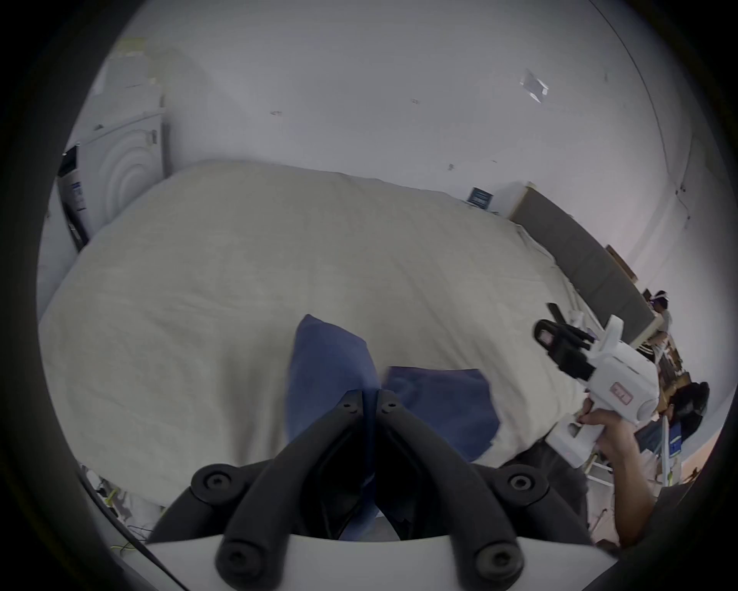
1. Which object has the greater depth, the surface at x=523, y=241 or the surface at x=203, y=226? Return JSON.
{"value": "surface at x=523, y=241"}
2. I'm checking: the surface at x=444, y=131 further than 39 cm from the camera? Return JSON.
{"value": true}
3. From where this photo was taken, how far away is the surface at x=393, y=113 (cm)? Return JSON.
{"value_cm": 84.2}
